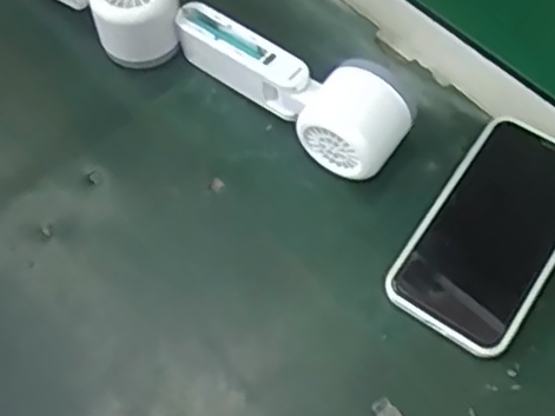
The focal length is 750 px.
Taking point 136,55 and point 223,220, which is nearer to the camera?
point 223,220

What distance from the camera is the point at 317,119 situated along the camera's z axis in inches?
17.62

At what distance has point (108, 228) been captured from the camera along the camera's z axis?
1.502 ft

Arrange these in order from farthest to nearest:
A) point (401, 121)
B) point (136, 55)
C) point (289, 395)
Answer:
point (136, 55) > point (401, 121) > point (289, 395)

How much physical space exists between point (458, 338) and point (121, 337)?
190 millimetres

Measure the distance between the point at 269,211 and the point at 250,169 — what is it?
0.108ft

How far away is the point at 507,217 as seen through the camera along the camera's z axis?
17.82 inches

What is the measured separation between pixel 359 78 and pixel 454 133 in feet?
0.270

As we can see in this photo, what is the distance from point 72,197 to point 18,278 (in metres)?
0.060

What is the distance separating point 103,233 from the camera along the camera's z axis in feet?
1.498

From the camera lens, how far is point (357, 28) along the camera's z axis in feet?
1.729

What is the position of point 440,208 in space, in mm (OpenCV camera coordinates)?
(98, 0, 458)

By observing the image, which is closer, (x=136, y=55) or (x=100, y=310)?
(x=100, y=310)

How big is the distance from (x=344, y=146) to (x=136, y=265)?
0.144 metres

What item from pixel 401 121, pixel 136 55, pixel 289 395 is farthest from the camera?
pixel 136 55

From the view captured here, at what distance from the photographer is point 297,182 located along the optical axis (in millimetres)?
477

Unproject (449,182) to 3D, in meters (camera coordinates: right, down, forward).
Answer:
(0.105, -0.016, 0.467)

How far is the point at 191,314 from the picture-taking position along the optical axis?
43.5cm

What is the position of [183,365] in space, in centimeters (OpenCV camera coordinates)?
(-5.3, 8.8, 42.1)

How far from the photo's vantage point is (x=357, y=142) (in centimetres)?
44.7

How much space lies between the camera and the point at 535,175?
461mm

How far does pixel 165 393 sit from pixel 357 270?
13.0cm
